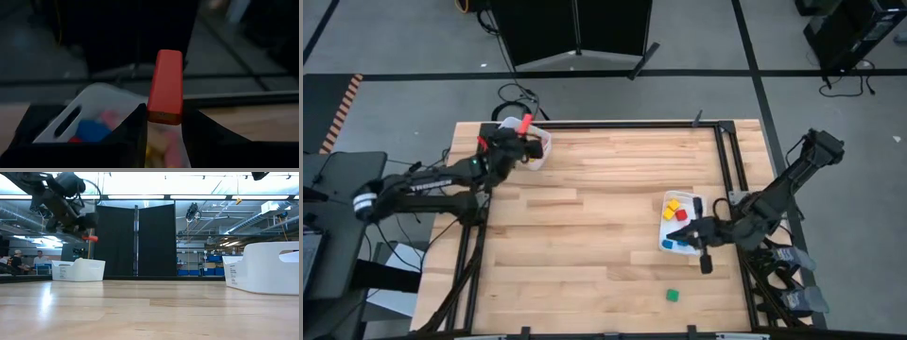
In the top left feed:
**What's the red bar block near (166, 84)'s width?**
Approximately 0.9 inches.

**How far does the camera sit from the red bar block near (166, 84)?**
Approximately 4.5 inches.

